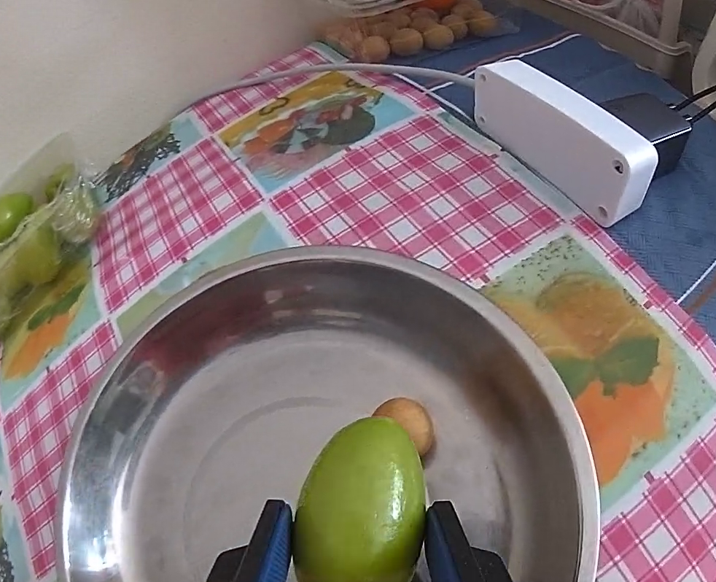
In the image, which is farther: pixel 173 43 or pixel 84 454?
pixel 173 43

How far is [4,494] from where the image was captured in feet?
0.694

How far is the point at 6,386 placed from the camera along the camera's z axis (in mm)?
257

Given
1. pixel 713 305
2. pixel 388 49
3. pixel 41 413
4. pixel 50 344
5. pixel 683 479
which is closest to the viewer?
pixel 683 479

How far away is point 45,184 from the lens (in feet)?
1.087

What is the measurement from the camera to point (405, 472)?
10.9cm

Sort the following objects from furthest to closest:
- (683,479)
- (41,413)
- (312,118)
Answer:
(312,118) → (41,413) → (683,479)

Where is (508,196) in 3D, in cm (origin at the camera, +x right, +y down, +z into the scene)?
(8.3, -5.6, 24.1)

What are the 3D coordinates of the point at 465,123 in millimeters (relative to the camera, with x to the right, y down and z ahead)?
(70, -115, 282)

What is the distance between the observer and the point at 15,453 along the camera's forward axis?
22.6cm

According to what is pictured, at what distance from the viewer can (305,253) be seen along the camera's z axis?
8.04 inches

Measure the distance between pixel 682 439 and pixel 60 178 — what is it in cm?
46.6

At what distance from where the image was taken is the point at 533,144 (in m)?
0.238

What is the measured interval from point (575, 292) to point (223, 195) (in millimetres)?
222

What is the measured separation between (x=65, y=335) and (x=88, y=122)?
8.52 inches

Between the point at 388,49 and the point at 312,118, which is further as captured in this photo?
the point at 388,49

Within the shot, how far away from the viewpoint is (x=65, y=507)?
0.163 metres

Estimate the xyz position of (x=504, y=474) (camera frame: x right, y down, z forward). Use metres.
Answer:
(0.058, 0.070, 0.159)

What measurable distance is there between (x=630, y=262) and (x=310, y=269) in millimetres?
162

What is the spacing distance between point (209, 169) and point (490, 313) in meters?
0.242

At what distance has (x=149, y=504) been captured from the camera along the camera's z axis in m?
0.187

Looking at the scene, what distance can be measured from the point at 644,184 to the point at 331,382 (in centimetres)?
19.2

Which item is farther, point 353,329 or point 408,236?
point 408,236
